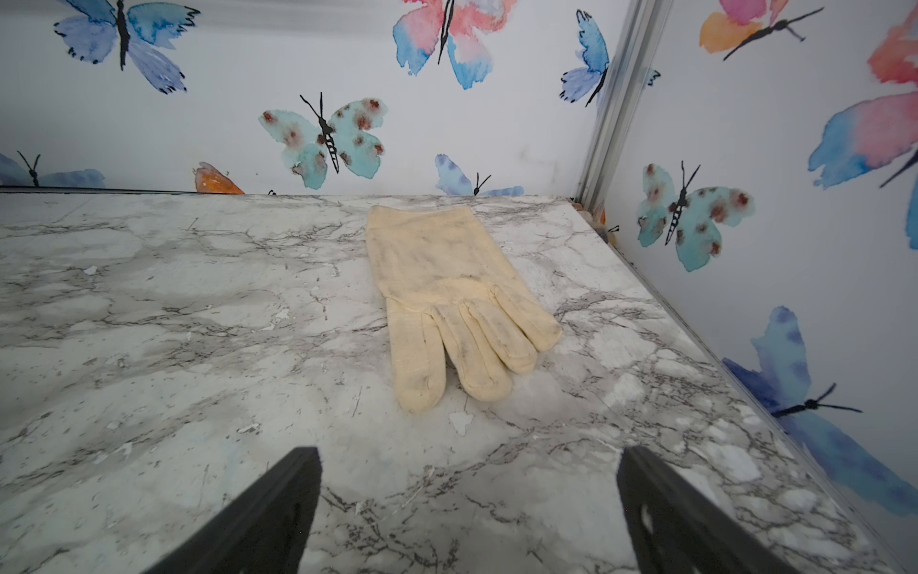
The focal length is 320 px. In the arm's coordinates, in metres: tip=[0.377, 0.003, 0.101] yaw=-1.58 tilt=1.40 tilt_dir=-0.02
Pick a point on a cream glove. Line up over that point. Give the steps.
Cream glove: pixel (451, 285)
Spot straight below the gripper: (447, 571)
Offset right in the picture: about -0.005 m
Offset up in the picture: about 0.178 m
Picture right, in the arm's axes = (cos(yaw), sin(yaw)) = (cos(-1.58), sin(-1.58)) = (-0.009, -1.000)
Picture up, in the arm's axes = (-sin(yaw), cos(yaw)) = (1.000, -0.009)
Move = offset right * picture right + offset up * picture up = -0.005 * (-0.009, -1.000) + 0.178 * (1.000, -0.009) = (0.178, 0.003) m
New position = tip + move = (0.377, 0.003) + (0.178, 0.003) = (0.555, 0.006) m
Length of the move = sqrt(0.178^2 + 0.003^2) = 0.178 m
Lined up before the move (within 0.02 m)? 0.178 >= 0.02, so no
